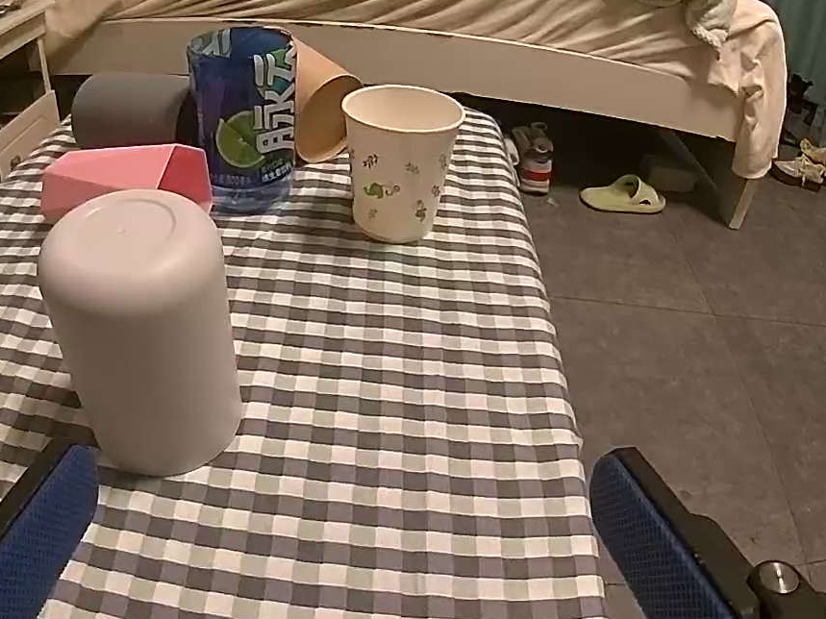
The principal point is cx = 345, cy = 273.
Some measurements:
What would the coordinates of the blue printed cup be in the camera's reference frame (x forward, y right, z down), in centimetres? 34.0, -6.1, -9.3
